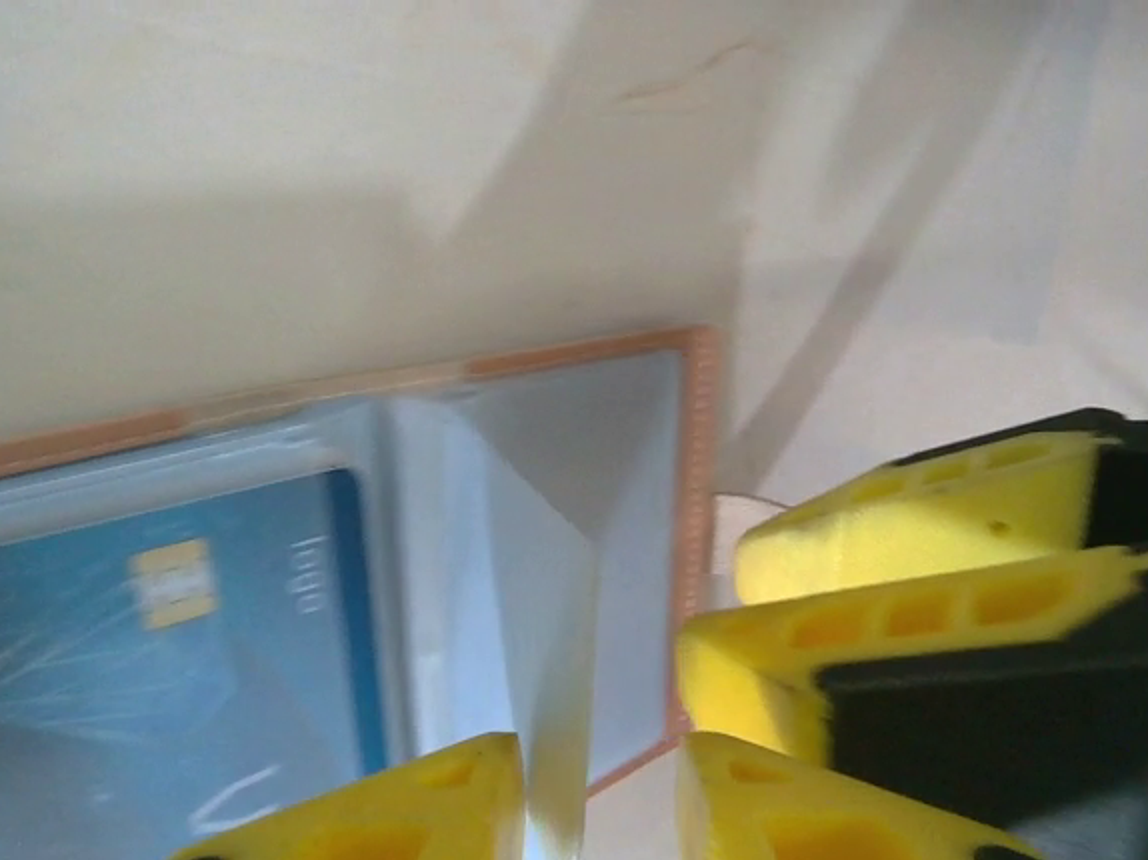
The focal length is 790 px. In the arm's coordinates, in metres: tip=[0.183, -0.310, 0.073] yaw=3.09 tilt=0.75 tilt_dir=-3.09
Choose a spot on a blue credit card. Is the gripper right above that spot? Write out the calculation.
Blue credit card: pixel (169, 641)
Spot straight below the gripper: (403, 623)
Offset right in the picture ≈ -0.033 m
Offset up in the picture ≈ 0.011 m, ignoring height (the point only appears below the landing spot because of the viewpoint)
Picture right, in the arm's axes = (cos(yaw), sin(yaw)) = (cos(3.09), sin(3.09)) = (-0.999, 0.052)
Picture up, in the arm's axes = (-sin(yaw), cos(yaw)) = (-0.052, -0.999)
Move = offset right × picture right + offset up × picture up = -0.033 × (-0.999, 0.052) + 0.011 × (-0.052, -0.999) = (0.032, -0.013) m
Target = tip + move = (0.183, -0.310) + (0.032, -0.013) = (0.215, -0.323) m
Distance to move = √(0.032² + (-0.013)²) = 0.035 m
Lined up (within 0.02 m)? 0.035 ≥ 0.02, so no
